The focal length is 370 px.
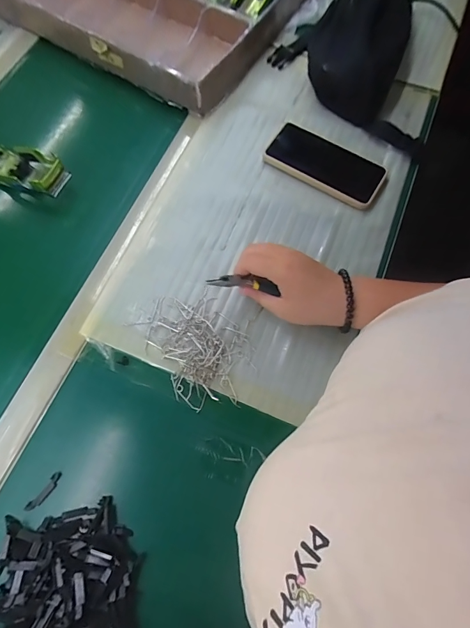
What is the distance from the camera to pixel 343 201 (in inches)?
20.00

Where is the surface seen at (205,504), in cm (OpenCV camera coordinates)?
(-3.0, 19.5, 38.0)

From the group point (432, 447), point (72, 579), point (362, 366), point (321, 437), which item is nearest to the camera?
point (432, 447)

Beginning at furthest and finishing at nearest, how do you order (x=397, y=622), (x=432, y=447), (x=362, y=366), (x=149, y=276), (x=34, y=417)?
1. (x=149, y=276)
2. (x=34, y=417)
3. (x=362, y=366)
4. (x=432, y=447)
5. (x=397, y=622)

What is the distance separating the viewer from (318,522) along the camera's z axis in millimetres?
230

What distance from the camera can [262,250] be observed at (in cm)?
41.5

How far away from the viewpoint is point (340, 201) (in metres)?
0.509

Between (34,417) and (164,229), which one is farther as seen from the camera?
(164,229)

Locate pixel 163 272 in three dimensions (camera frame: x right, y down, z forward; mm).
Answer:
(-89, -53, 466)

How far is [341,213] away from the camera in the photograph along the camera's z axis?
1.626ft

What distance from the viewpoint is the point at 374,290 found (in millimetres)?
390

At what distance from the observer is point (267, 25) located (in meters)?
0.575

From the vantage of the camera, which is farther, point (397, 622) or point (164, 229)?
point (164, 229)

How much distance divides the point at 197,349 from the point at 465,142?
111.0cm

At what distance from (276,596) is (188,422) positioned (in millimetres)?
206

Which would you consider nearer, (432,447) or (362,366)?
(432,447)

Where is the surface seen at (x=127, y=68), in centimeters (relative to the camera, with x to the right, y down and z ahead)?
(-16.4, -37.2, 56.4)

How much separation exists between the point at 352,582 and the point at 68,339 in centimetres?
37.5

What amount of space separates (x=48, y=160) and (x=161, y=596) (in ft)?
1.736

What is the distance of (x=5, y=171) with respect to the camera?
53.1 centimetres

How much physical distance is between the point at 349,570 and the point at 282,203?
0.423 m

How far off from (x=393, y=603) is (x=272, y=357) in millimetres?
267

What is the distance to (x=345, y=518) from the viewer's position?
21.9 centimetres
